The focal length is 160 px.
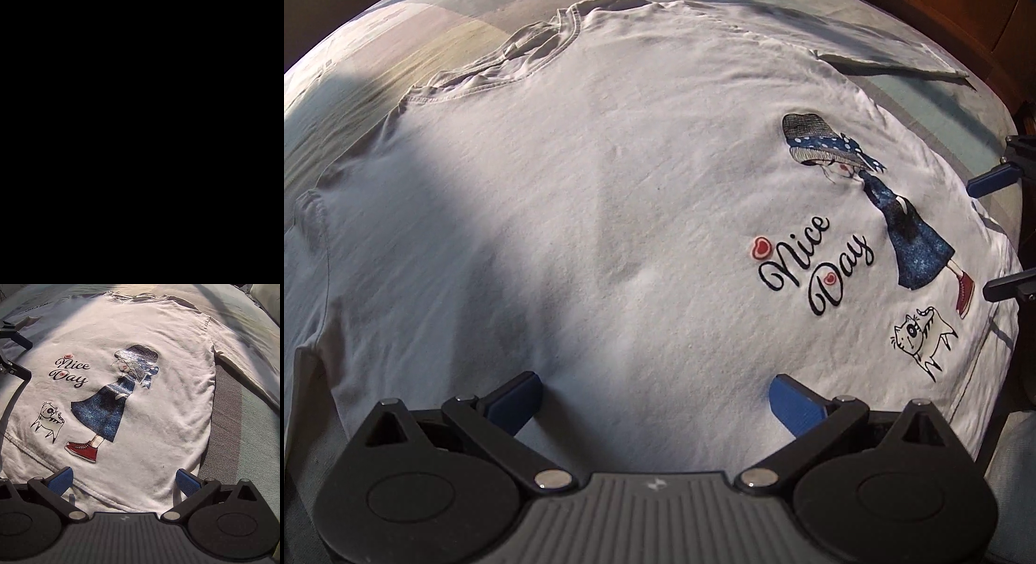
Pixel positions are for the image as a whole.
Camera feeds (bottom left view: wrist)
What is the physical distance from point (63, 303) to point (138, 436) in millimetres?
468

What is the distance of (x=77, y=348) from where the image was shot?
0.236 m

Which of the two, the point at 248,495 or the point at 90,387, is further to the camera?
the point at 90,387

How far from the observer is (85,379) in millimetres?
206

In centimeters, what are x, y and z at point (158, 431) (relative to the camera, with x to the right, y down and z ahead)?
(2.0, 0.8, 17.7)

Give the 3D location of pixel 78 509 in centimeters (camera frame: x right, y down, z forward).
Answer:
(-2.5, 3.6, 5.7)

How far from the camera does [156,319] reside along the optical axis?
11.11 inches

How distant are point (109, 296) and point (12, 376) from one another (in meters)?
0.354

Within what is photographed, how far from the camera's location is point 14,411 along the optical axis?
182mm

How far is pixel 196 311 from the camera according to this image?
1.024ft

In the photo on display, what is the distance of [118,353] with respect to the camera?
0.228 metres

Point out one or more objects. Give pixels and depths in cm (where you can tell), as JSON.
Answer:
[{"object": "pillow", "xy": [279, 308]}, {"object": "blue dress", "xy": [104, 411], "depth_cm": 18.7}, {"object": "hem", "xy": [95, 490], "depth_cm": 14.6}, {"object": "bed cover", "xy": [249, 434], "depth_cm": 18.2}]

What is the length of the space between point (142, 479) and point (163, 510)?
38mm

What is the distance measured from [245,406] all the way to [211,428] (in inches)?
3.06

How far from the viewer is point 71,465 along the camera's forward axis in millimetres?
156

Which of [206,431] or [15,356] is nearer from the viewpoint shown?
[206,431]

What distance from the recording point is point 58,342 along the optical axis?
0.245m
